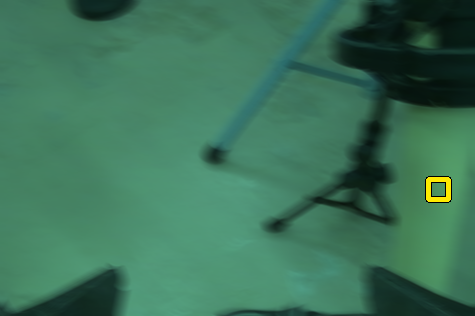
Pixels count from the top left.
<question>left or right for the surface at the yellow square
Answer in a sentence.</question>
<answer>Measured against the claw, the surface at the yellow square lies right.</answer>
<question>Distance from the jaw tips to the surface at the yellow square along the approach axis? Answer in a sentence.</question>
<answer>The approach depth from the fingertips to the surface at the yellow square is about 59mm.</answer>
